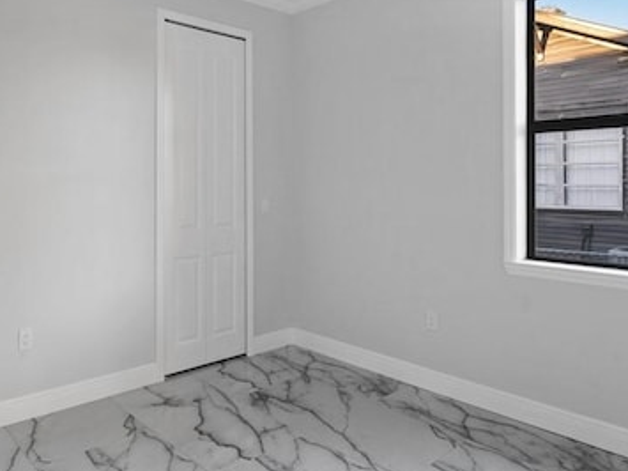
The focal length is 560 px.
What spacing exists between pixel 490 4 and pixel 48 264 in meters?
2.79

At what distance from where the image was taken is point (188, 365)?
3.71 meters

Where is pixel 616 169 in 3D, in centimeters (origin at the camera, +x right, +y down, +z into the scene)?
(149, -34, 291)

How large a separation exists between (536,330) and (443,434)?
2.36ft

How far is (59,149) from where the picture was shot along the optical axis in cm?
292

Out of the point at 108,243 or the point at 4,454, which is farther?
the point at 108,243

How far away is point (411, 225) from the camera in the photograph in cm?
353

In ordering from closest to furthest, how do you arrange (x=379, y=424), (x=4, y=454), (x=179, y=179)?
(x=4, y=454) → (x=379, y=424) → (x=179, y=179)

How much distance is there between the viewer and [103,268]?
10.4ft

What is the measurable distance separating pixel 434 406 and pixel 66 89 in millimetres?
2683

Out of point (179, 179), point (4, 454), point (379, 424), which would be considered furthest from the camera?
point (179, 179)

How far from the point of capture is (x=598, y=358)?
285cm

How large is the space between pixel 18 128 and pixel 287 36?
2.16 metres

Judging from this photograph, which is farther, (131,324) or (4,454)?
(131,324)

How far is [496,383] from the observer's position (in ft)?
10.6

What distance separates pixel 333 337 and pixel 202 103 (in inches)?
73.7

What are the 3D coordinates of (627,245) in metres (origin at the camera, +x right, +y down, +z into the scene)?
(1.53, 0.03, 2.93)

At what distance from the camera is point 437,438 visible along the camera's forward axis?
2.89 meters

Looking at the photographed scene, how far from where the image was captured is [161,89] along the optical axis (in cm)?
334

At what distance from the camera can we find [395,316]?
3.68 metres

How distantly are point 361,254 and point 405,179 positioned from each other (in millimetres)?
618

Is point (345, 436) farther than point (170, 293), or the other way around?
point (170, 293)

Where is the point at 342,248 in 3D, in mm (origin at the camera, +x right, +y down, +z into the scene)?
(185, 81, 3969)
